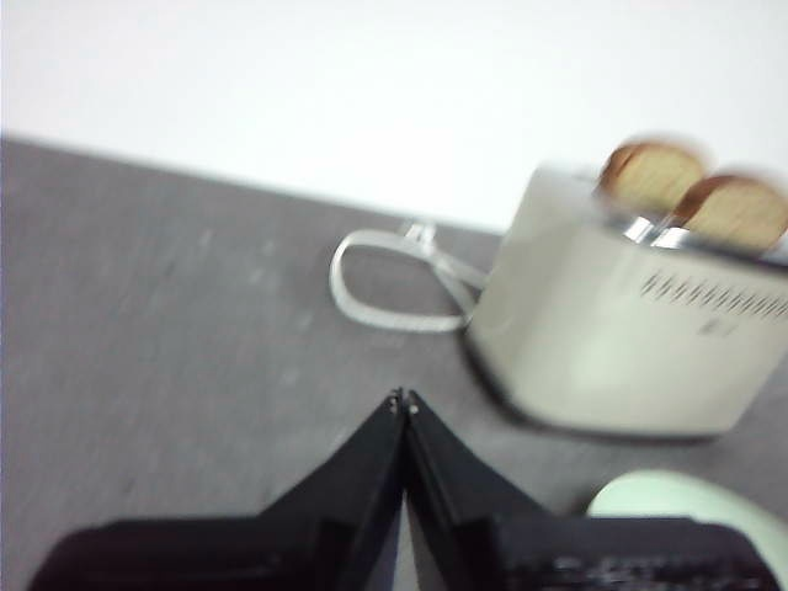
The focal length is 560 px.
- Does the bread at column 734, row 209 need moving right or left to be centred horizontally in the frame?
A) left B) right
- A
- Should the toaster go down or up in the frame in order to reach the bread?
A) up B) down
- A
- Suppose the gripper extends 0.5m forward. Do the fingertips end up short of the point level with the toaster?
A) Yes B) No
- B
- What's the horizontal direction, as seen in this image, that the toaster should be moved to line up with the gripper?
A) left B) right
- A
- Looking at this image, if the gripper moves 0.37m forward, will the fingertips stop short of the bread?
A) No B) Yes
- A
